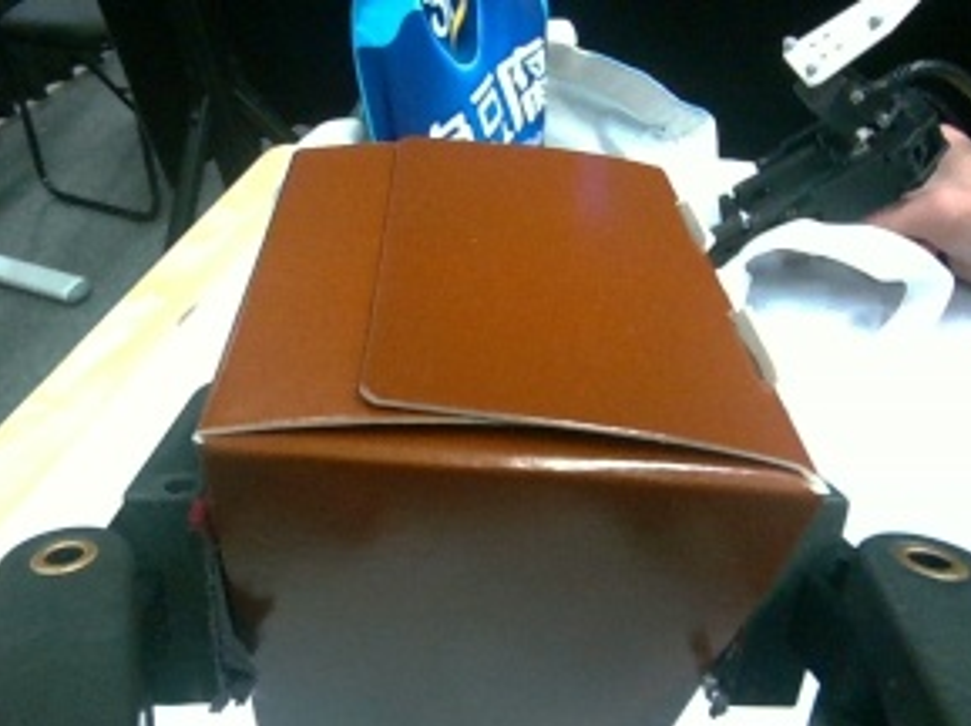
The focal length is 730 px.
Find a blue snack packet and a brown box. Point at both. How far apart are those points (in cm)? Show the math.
Blue snack packet: pixel (448, 55), depth ≈ 32.2 cm
Brown box: pixel (509, 478), depth ≈ 6.4 cm
Difference across the image ≈ 16.2 cm
Depth difference = 32.2 - 6.4 = 25.8 cm
Distance = √(difference across the image² + depth difference²) = √(16.2² + 25.8²) = 30.5 cm
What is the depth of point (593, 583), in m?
0.072
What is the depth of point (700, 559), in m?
0.069
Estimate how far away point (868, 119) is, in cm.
37.2
